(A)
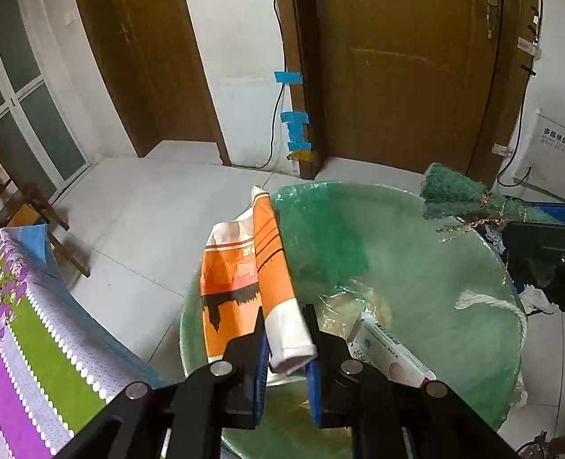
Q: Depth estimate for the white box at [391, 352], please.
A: 0.249 m
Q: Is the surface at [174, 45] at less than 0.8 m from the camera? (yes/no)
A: No
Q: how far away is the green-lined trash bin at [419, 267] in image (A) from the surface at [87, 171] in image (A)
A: 2.646 m
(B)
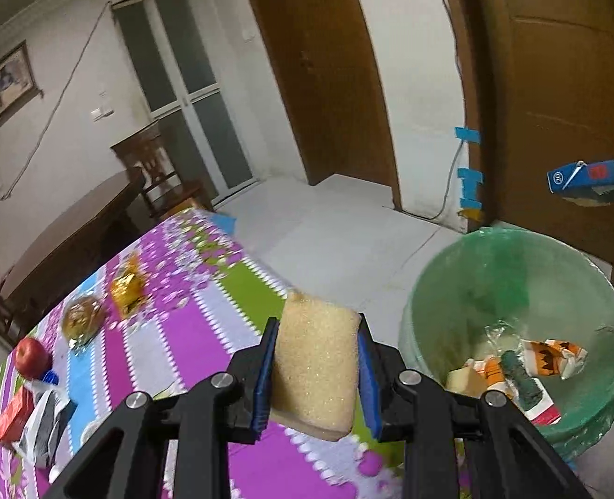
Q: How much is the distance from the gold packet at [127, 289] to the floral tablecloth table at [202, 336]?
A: 0.183 m
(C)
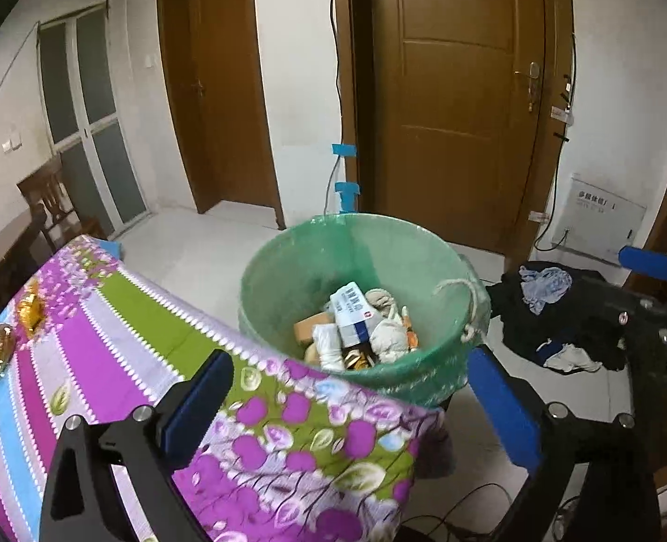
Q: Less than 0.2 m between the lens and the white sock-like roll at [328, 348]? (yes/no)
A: No
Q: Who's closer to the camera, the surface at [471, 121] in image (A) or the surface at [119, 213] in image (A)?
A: The surface at [471, 121] in image (A)
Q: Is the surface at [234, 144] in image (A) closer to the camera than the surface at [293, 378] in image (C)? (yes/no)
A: No
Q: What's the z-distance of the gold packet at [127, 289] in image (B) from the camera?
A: 0.374 m
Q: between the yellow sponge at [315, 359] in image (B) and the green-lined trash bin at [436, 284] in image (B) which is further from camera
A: The green-lined trash bin
